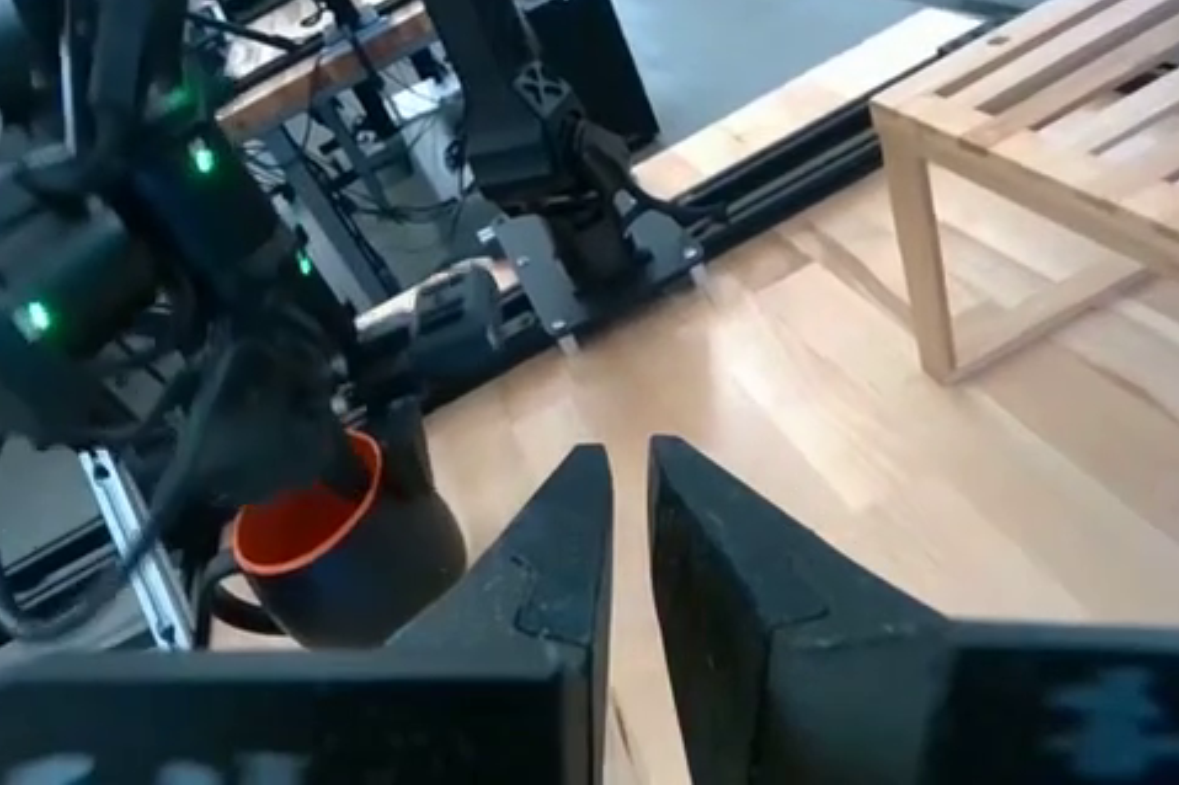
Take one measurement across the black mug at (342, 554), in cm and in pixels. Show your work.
Actual size: about 9.8 cm
Endpoints: (264, 611), (432, 490)
Size in pixels = sqrt((432 - 264)^2 + (611 - 490)^2) = 207 px
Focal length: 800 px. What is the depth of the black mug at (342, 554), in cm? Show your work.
Distance from the camera = focal length * actual size / size in pixels = 800 * 9.8 / 207 = 37.9 cm
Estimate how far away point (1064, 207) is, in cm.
26.0
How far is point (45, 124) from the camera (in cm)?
26.5
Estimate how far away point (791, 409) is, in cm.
45.3
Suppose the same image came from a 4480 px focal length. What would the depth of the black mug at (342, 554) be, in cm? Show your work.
Distance from the camera = focal length * actual size / size in pixels = 4480 * 9.8 / 207 = 212.1 cm
